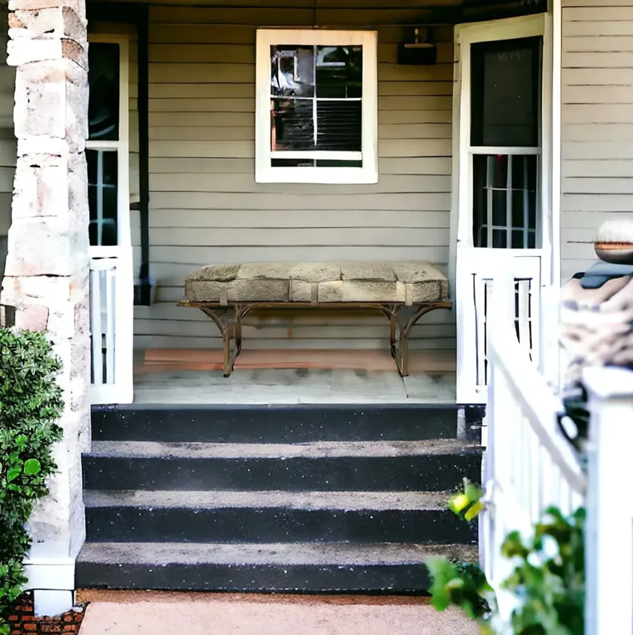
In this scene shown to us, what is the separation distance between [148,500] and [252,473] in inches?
19.6

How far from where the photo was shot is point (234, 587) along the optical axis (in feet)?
11.0

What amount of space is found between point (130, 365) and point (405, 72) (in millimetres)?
3067

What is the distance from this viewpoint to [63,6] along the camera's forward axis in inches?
130

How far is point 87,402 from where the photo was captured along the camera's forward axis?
3.63 metres

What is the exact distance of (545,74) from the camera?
4414 millimetres

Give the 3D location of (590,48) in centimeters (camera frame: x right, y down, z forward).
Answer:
(158, -155, 448)

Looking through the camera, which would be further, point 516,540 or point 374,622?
point 374,622

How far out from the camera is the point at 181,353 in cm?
578

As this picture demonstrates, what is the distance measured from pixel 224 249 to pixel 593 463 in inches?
182

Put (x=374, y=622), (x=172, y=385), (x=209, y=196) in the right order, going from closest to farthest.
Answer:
(x=374, y=622) → (x=172, y=385) → (x=209, y=196)

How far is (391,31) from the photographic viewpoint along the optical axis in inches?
221

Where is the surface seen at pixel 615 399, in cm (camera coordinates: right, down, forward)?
(52, 14, 135)

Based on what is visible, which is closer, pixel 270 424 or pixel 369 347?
pixel 270 424

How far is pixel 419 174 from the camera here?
18.7 feet

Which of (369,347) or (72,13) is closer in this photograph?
(72,13)

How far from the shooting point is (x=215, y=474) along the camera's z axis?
3.70 metres

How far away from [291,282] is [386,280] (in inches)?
23.8

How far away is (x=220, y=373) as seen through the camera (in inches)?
202

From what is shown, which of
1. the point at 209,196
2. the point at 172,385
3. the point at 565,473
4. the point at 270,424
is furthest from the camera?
the point at 209,196

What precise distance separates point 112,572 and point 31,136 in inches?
74.8

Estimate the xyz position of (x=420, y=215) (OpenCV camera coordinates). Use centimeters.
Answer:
(77, -76, 576)

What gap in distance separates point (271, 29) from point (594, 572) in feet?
16.3
